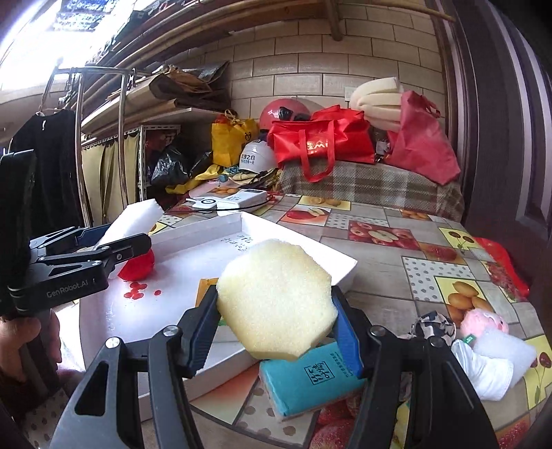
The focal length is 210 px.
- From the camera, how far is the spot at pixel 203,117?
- 94.6 cm
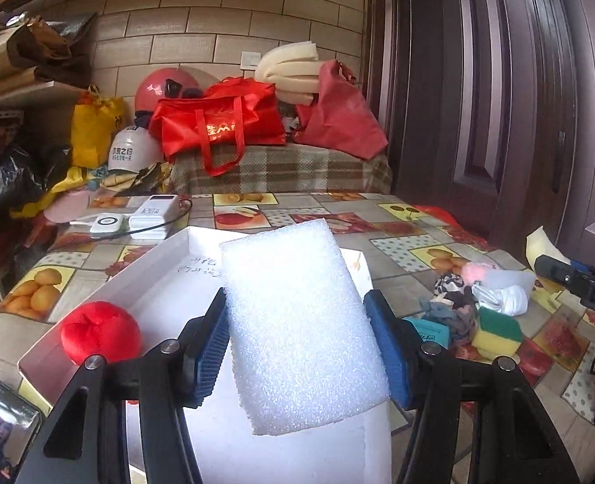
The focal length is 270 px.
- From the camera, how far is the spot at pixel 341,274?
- 11.0 cm
